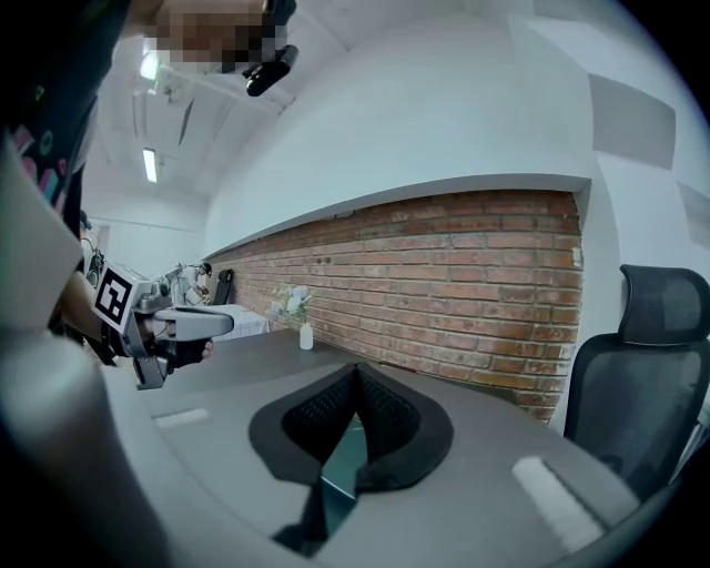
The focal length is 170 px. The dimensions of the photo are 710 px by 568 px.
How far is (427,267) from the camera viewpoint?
1.896ft

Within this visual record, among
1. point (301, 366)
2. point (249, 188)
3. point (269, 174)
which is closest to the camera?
point (301, 366)

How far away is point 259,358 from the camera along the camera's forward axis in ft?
1.929

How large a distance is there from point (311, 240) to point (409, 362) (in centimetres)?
80.8

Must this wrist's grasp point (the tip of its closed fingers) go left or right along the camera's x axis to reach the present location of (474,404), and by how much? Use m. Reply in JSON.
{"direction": "right", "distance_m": 0.344}

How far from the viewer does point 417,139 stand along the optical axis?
458mm

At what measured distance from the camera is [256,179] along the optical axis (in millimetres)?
1223

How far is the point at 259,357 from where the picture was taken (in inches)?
23.48

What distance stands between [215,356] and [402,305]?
2.597 feet

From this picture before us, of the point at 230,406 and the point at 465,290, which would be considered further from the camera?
the point at 465,290

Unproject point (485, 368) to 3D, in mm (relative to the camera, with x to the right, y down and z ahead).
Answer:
(429, 296, 441)

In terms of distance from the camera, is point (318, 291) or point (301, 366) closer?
point (301, 366)

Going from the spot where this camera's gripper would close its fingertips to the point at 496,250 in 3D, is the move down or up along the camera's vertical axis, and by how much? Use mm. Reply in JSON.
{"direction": "up", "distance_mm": 152}

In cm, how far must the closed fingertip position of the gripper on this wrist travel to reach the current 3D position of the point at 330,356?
65.4

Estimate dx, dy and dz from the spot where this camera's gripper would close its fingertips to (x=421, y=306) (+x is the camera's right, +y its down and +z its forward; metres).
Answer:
(0.240, 0.043, 0.480)

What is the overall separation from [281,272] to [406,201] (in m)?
0.926

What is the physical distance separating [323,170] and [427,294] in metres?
0.733

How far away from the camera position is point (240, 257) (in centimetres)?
166.8

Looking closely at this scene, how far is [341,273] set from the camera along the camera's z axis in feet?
2.647

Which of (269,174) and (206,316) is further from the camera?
(269,174)

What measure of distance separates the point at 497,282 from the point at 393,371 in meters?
0.479

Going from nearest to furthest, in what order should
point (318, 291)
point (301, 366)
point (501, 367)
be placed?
1. point (501, 367)
2. point (301, 366)
3. point (318, 291)

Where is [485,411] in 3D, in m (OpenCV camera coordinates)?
(0.352, 0.359, 0.320)

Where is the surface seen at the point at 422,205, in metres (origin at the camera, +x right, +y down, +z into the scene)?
(0.249, -0.289, 0.589)

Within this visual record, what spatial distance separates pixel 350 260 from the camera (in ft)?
2.551

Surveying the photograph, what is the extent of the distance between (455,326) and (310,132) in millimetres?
1280

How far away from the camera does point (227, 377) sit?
0.422 metres
